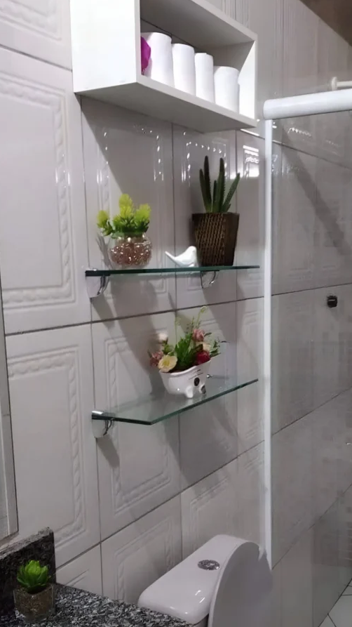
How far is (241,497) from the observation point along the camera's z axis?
158 cm

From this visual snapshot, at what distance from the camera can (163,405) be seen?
3.68 ft

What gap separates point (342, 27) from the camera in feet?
6.70

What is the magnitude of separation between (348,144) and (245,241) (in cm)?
84

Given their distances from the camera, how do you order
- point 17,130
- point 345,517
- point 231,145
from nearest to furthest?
point 17,130 → point 231,145 → point 345,517

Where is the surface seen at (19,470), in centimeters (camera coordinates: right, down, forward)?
(-25, 25, 88)

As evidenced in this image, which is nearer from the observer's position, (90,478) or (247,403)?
(90,478)

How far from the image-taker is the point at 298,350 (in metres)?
1.83

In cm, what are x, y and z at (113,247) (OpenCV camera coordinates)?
(-12, -12, 102)

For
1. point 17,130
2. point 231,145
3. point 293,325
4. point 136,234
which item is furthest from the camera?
point 293,325

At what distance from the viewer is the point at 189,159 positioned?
1283 millimetres

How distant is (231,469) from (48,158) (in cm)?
98

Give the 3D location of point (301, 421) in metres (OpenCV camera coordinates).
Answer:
(0.42, 0.36, 1.87)

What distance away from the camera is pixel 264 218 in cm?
162

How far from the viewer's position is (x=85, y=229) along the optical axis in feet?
3.24

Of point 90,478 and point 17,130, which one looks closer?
point 17,130

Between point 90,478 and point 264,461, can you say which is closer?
point 90,478

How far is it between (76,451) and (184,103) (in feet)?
2.17

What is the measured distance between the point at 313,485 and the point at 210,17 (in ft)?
5.11

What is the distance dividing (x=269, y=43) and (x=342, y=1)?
70 cm

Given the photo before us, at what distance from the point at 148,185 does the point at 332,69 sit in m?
1.21

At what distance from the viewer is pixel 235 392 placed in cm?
153

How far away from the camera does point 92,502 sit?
1036mm
